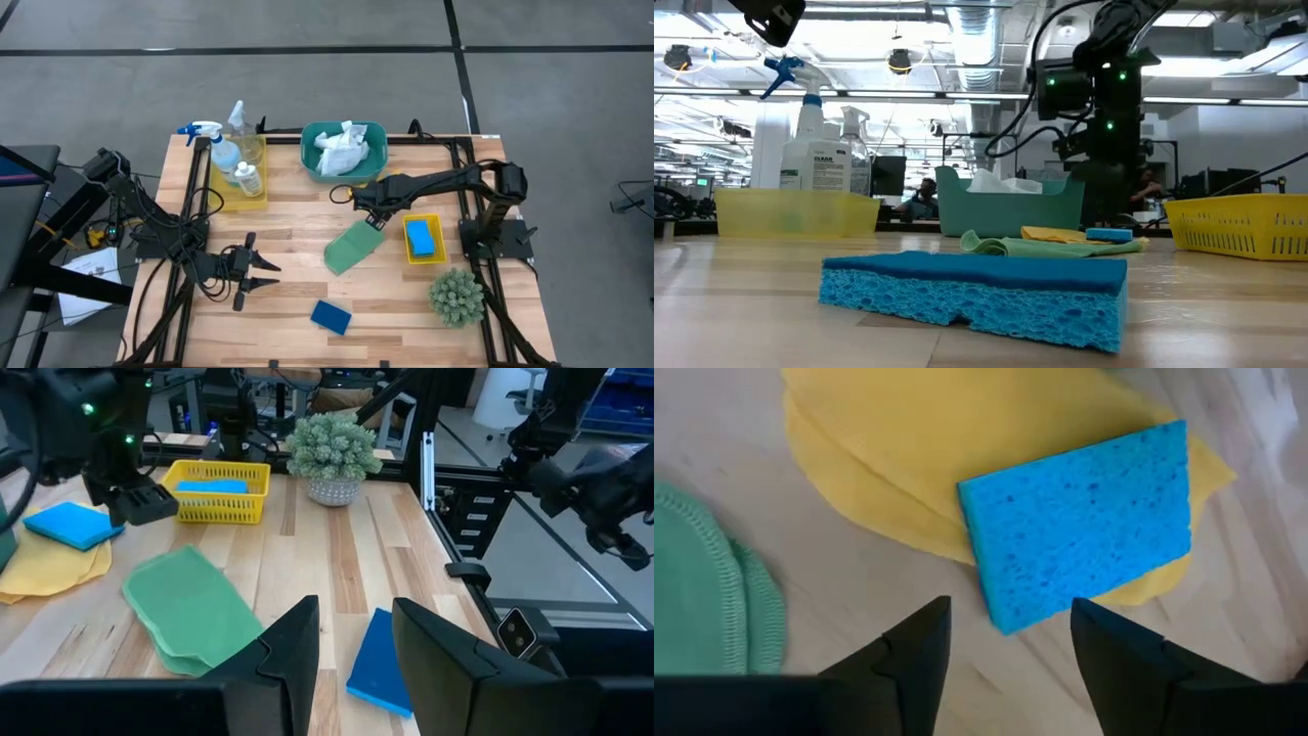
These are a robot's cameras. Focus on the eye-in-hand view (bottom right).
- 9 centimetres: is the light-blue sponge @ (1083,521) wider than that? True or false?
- False.
